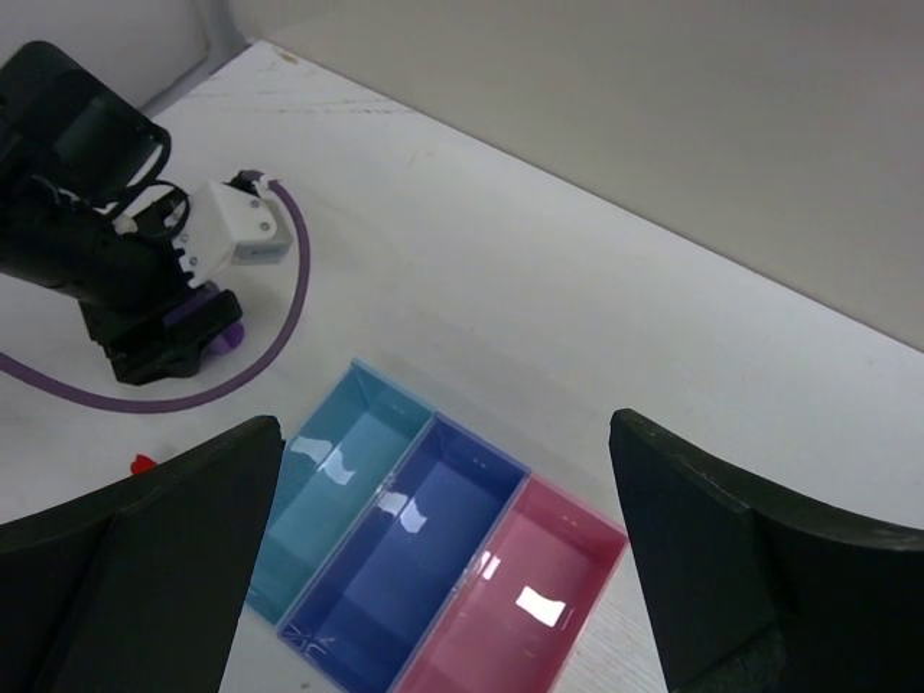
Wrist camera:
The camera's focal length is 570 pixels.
- In the left-right direction, how far is the pink bin near (508, 628) from the fingers, in inches? Positive means right.
= +1.4
- How much does the wrist need to advance for the fingertips to be even with the pink bin near (508, 628), in inches?
= 0.9
